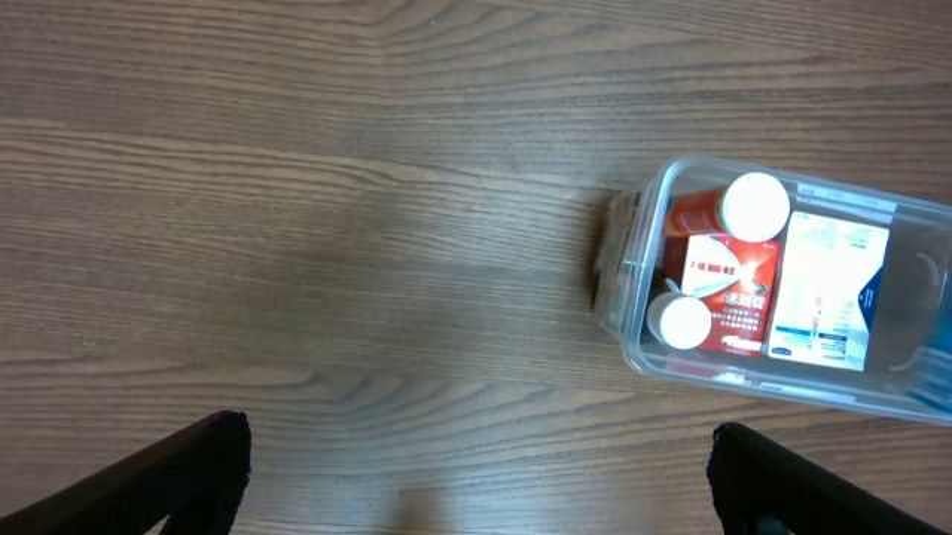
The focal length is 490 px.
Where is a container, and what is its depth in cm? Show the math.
Position in the image: (870, 391)
Edges: (765, 395), (804, 176)
Size in the image = √((804 - 765)² + (395 - 176)²) = 222 px
Actual size ≈ 14.0 cm
Distance = focal length · actual size / size in the image = 490 · 14.0 / 222 = 30.9 cm
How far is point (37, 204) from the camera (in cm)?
33.6
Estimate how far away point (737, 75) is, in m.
0.375
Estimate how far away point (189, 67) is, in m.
0.338
